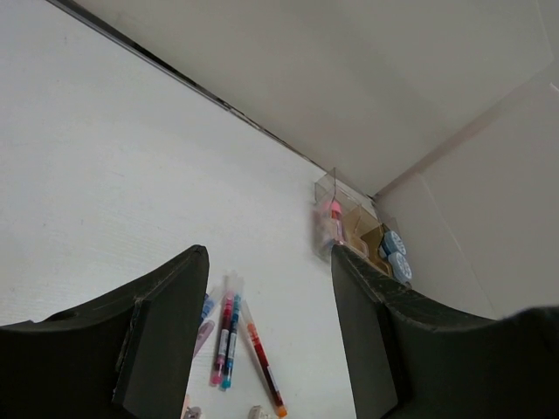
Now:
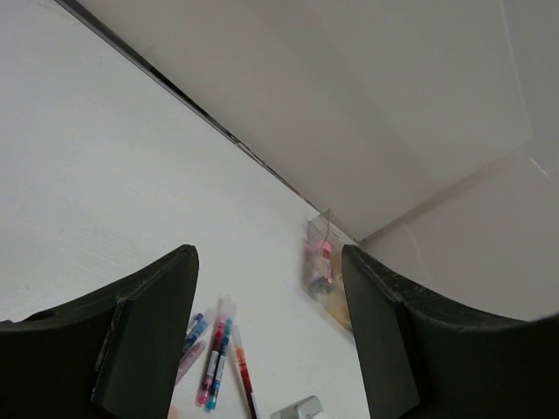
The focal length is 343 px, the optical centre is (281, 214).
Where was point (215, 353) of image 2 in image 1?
[225, 331]
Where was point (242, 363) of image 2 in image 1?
[255, 338]
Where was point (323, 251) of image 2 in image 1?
[332, 213]
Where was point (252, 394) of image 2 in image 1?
[269, 368]
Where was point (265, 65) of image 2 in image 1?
[246, 18]
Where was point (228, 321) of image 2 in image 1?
[236, 297]
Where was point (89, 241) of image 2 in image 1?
[75, 233]
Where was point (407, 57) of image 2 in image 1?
out of view
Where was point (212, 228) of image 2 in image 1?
[210, 202]
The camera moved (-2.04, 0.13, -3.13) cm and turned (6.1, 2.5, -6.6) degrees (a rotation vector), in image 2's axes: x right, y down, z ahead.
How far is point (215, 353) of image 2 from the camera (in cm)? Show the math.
In image 1: (225, 331)
Lens distortion: small
With the camera's turn undone = (225, 331) rotated by (-6.1, -2.5, 6.6) degrees = (191, 366)
Disparity in x = 191 - 215 = -24 px
Pixels from centre = 191 - 281 = -90 px
Depth = (focal length · move right - pixels from centre · move ahead) / disparity = (343 · (-2.04) - (-90) · (-3.13)) / (-24) = (-699.72 - 281.7) / (-24) = -981.42 / (-24) = 40.9 cm
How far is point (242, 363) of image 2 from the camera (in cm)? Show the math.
In image 1: (255, 338)
Lens distortion: small
With the camera's turn undone = (255, 338) rotated by (-6.1, -2.5, 6.6) degrees = (221, 377)
Disparity in x = 221 - 242 = -21 px
Pixels from centre = 221 - 281 = -60 px
Depth = (focal length · move right - pixels from centre · move ahead) / disparity = (343 · (-2.04) - (-60) · (-3.13)) / (-21) = (-699.72 - 187.8) / (-21) = -887.52 / (-21) = 42.3 cm
